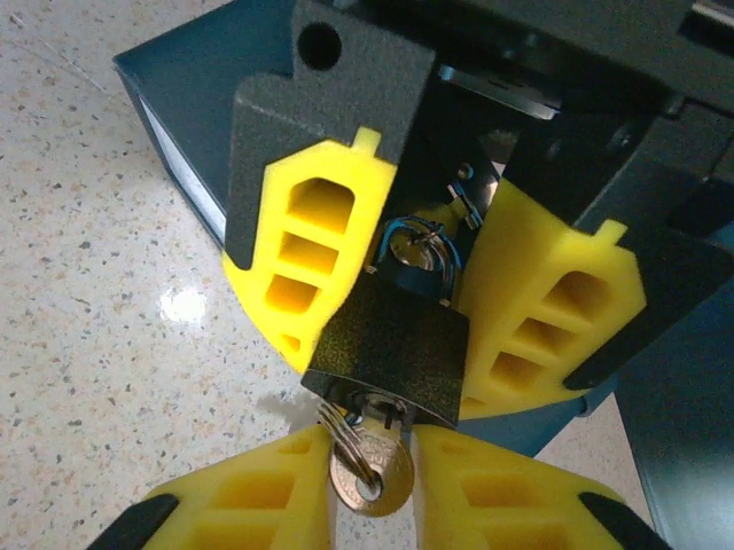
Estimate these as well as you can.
fingertip offset to the silvery key at (374,477) ... 0.0 centimeters to the left, 0.1 centimeters down, 0.7 centimeters back
forward reach from fingertips to the dark grey-black padlock at (390,344) ... 0.6 centimeters
forward gap from the gripper tips along the gripper's pointing direction to the dark blue-grey box at (188,96) ... 5.6 centimeters
hand lateral shift for the dark grey-black padlock at (390,344) ... 0.3 centimeters to the right
the dark blue-grey box at (188,96) alignment move from the gripper axis ... 4.8 centimeters to the left, 6.4 centimeters up
Wrist camera up/down from the tool axis toward the dark grey-black padlock at (390,344) ... up
